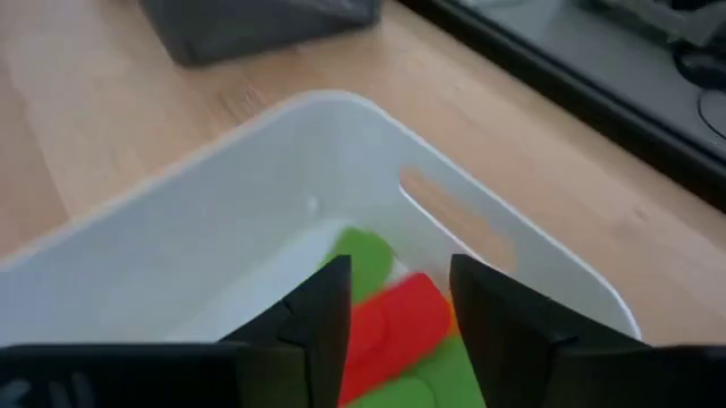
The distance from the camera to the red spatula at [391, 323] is 147 millimetres.
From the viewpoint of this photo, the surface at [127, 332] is 158 millimetres away.
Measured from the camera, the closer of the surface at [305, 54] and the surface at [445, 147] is the surface at [445, 147].
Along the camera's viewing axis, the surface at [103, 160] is 230 millimetres out.
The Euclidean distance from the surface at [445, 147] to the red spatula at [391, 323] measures 131 millimetres.
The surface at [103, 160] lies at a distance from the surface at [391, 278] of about 196 millimetres.
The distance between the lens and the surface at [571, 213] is 210 millimetres.
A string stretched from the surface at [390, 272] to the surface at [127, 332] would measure 121 millimetres.
